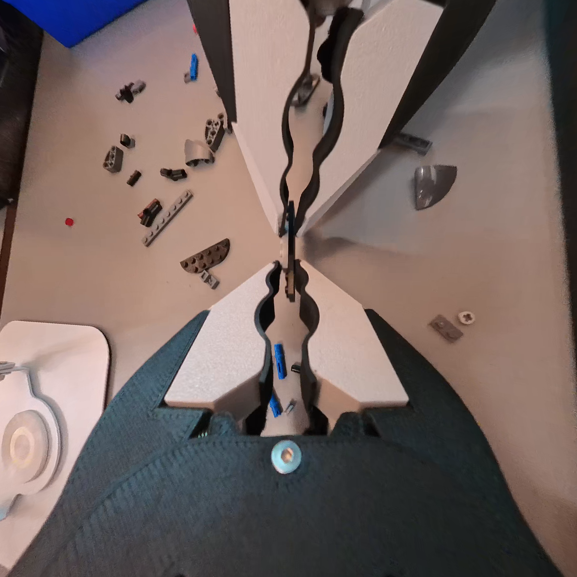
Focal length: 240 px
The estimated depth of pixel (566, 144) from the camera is 13.4 centimeters.
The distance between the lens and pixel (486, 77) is 15.4 centimeters.
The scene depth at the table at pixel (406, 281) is 15.5 centimeters.
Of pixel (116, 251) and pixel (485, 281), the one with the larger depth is pixel (116, 251).
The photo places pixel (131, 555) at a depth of 3.8 centimeters.
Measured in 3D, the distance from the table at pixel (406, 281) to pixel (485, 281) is 4.2 centimeters.
